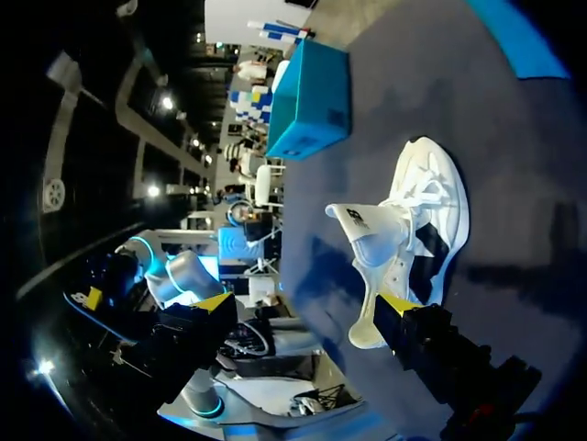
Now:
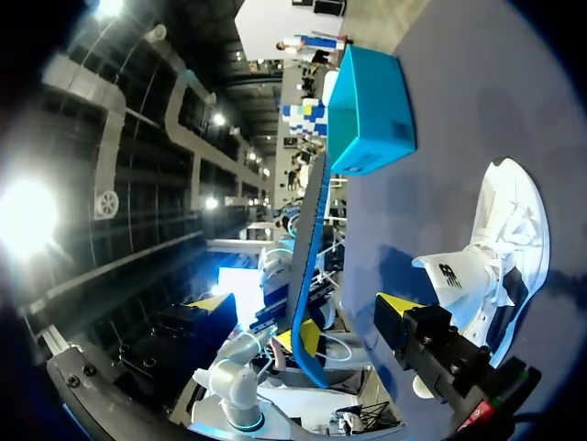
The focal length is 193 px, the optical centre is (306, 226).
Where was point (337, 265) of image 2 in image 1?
[277, 252]
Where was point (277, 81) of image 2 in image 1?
[230, 66]
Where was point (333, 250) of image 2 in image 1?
[272, 237]
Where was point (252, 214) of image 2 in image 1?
[193, 203]
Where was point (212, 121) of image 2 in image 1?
[160, 104]
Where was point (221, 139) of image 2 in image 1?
[167, 123]
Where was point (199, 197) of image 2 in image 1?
[142, 184]
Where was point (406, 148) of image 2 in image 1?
[340, 133]
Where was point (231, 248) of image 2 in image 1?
[173, 238]
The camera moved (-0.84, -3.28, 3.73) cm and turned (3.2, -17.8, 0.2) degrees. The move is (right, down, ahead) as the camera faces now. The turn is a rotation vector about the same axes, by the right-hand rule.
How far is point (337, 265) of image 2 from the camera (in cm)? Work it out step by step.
Same point in image 1: (277, 252)
Lens distortion: small
Corrected for the turn = (277, 252) rotated by (-3.2, 17.8, -0.2) degrees = (338, 263)
Shift in y = 263 − 265 = -2 px, too small to triangulate
Estimated depth ≈ 350.5 cm
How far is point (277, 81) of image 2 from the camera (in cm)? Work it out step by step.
Same point in image 1: (230, 66)
Lens distortion: too large to triangulate
Estimated depth ≈ 566.9 cm
